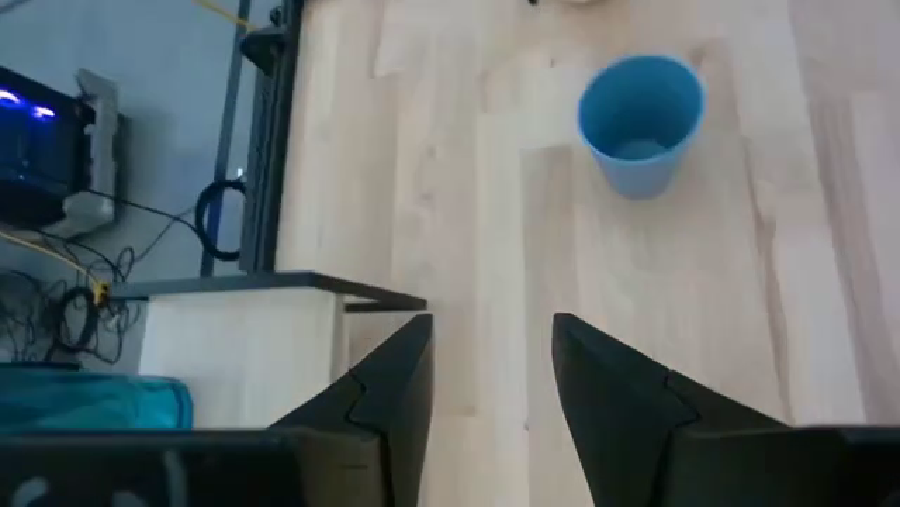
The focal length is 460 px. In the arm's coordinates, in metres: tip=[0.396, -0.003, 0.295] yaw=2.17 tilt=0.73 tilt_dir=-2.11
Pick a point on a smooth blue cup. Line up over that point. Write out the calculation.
Smooth blue cup: pixel (641, 106)
Spot straight below the gripper: (595, 381)
Offset right in the image ≈ 0.060 m
Offset up in the image ≈ 0.205 m
Image right, in the arm's axes = (cos(yaw), sin(yaw)) = (cos(2.17), sin(2.17)) = (-0.564, 0.826)
Image up, in the arm's axes = (-sin(yaw), cos(yaw)) = (-0.826, -0.564)
Move = offset right × image right + offset up × image up = 0.060 × (-0.564, 0.826) + 0.205 × (-0.826, -0.564) = (-0.203, -0.066) m
New position = tip + move = (0.396, -0.003) + (-0.203, -0.066) = (0.193, -0.069) m
Length of the move = √((-0.203)² + (-0.066)²) = 0.213 m
Lined up before the move (within 0.02 m)? 0.213 ≥ 0.02, so no
